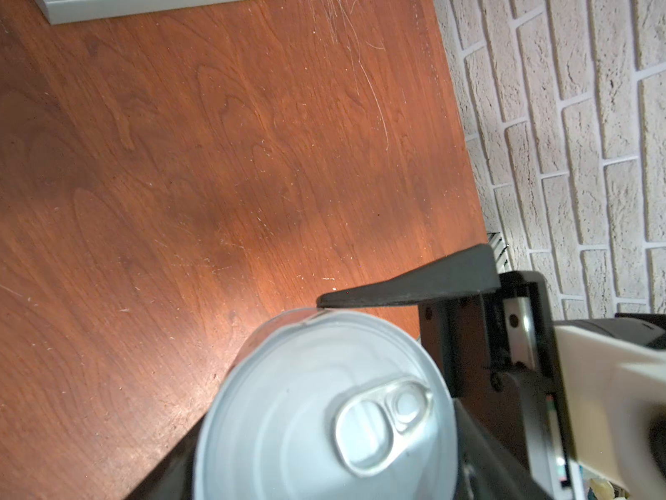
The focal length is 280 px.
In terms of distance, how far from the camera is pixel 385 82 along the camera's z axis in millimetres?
428

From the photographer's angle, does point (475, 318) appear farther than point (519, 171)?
No

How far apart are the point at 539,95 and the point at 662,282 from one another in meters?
0.40

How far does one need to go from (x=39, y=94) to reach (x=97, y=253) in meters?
0.10

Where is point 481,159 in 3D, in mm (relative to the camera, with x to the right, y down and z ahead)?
(334, -188, 634)

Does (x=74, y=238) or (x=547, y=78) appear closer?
(x=74, y=238)

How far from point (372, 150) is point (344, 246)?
0.463 ft

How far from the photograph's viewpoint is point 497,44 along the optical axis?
1.727 feet

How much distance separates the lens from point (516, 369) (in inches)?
4.70

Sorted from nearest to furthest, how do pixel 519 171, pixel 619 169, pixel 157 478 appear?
pixel 157 478
pixel 619 169
pixel 519 171

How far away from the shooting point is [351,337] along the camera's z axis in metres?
0.08

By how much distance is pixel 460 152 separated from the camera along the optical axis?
570mm

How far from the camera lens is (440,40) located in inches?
20.95

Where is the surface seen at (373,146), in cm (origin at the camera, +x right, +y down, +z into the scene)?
(5.8, -13.7, 40.6)

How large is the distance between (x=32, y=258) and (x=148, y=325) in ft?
0.27

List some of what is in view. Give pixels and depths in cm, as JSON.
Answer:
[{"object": "dull satin metal lid", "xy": [280, 411], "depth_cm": 7.2}]

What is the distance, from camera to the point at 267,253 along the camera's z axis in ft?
0.96

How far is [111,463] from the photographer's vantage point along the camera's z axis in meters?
0.21
